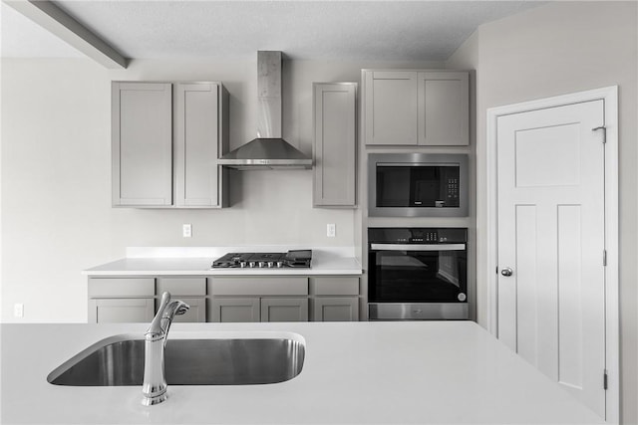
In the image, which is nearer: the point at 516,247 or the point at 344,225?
the point at 516,247

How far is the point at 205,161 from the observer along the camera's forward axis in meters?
3.05

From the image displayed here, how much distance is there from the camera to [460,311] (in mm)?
2791

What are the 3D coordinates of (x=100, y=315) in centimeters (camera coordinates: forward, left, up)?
(279, 158, -74)

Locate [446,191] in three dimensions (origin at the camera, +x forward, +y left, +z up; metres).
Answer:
(2.80, -0.92, 0.15)

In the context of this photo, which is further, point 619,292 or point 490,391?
point 619,292

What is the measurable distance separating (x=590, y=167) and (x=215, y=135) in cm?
254

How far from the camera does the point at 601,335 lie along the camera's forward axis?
86.2 inches

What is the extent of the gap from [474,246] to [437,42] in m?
1.59

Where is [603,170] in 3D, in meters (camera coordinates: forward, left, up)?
(2.15, -1.59, 0.23)

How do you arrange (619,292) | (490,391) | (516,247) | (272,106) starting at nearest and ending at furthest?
(490,391), (619,292), (516,247), (272,106)

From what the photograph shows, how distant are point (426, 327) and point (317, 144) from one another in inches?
73.6

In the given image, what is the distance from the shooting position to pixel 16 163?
3.31 metres

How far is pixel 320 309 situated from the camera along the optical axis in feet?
9.18

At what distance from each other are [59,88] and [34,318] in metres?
2.01

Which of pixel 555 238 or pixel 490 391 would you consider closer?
pixel 490 391

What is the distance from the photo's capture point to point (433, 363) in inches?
45.4

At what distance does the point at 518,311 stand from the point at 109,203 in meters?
3.35

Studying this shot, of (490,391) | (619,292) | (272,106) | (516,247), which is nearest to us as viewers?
(490,391)

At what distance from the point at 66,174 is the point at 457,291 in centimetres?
336

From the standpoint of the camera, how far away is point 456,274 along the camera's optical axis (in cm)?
280

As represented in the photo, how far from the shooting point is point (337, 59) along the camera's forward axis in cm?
333

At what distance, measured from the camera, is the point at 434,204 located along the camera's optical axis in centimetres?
280
